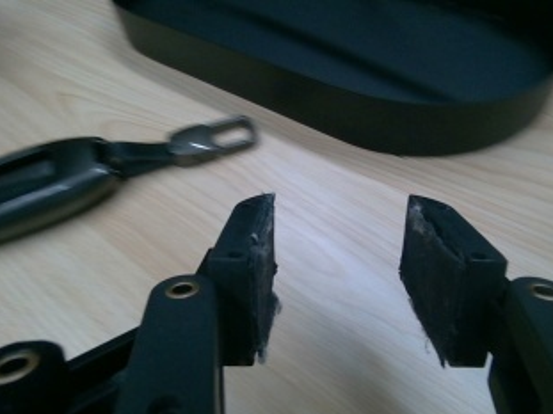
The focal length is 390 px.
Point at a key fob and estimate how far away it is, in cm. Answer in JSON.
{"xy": [16, 201], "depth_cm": 15.5}
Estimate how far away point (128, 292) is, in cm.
14.4
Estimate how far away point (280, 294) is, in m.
0.141
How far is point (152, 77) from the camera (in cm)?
23.0
